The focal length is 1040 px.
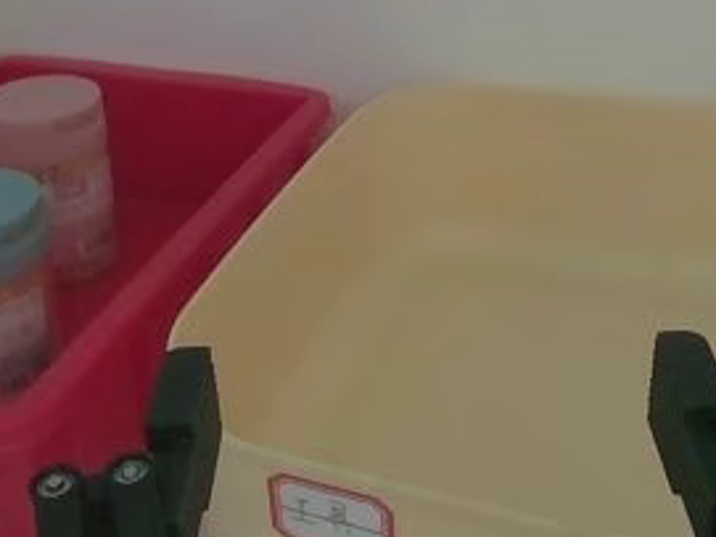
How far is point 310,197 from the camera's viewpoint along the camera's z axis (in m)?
0.39

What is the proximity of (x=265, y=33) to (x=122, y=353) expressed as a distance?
0.21m

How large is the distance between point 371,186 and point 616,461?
15.0 cm

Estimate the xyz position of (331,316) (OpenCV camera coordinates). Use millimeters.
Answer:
(-10, 18, 415)

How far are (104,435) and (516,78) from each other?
0.24 m

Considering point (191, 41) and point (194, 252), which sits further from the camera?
point (191, 41)

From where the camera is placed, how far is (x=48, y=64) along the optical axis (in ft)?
1.66

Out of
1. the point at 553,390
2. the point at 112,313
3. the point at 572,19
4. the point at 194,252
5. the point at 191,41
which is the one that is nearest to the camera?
the point at 112,313

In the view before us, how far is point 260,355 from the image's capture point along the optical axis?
14.12 inches

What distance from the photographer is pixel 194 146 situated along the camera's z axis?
19.51 inches

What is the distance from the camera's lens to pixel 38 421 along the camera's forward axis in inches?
11.23

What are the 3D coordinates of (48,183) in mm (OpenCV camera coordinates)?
(-126, -35, 428)

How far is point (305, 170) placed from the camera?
38.4 cm

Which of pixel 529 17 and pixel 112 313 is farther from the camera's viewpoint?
pixel 529 17

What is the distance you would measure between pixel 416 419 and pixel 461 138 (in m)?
0.14

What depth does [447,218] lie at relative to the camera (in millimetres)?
477

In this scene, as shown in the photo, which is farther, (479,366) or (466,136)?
(466,136)

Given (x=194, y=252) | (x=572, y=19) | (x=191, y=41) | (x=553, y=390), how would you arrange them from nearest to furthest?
(x=194, y=252)
(x=553, y=390)
(x=572, y=19)
(x=191, y=41)

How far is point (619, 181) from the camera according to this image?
45.2cm

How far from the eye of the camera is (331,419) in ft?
1.27

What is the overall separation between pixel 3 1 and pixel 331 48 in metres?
0.17

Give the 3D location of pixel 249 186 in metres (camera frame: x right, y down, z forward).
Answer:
(-0.040, -0.031, 0.391)

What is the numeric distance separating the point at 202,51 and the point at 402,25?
0.334 feet
